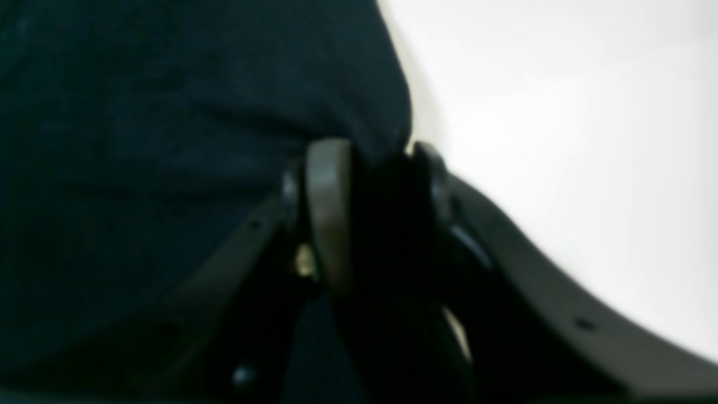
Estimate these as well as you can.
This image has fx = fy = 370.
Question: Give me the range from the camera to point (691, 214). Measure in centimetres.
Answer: The depth is 10.8 cm.

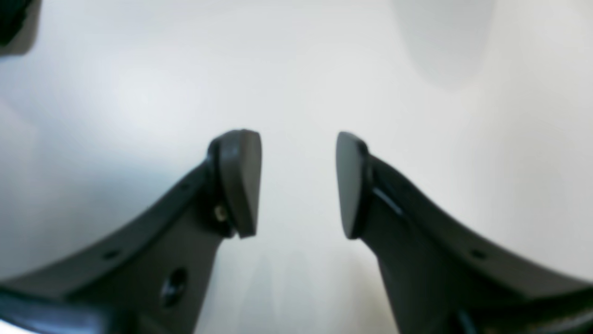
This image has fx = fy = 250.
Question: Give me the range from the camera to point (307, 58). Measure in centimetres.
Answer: The depth is 21.9 cm.

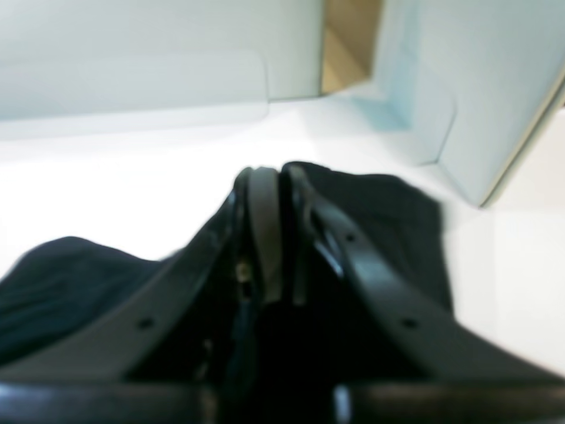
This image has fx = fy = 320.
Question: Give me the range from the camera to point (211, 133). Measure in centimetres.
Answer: The depth is 53.0 cm.

